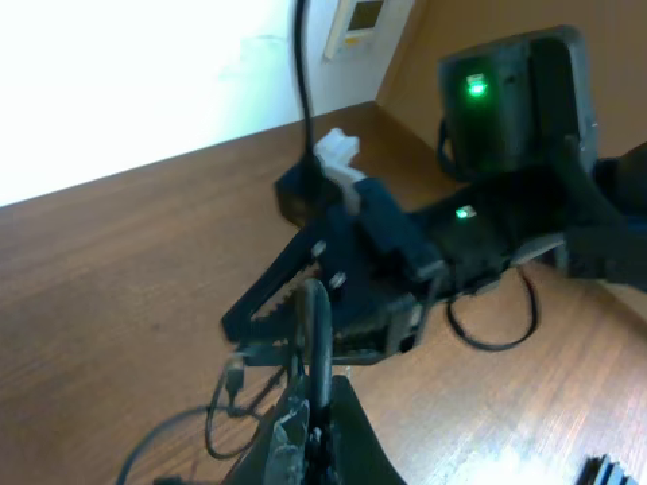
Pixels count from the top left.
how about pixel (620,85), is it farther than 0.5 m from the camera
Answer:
yes
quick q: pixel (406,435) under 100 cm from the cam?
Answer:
yes
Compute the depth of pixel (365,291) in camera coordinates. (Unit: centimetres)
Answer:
20.7 cm
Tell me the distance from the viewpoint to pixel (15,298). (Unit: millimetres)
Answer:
498 mm
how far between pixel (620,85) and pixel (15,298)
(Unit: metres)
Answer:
0.908 m
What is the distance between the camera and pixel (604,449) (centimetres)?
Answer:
59.8 cm
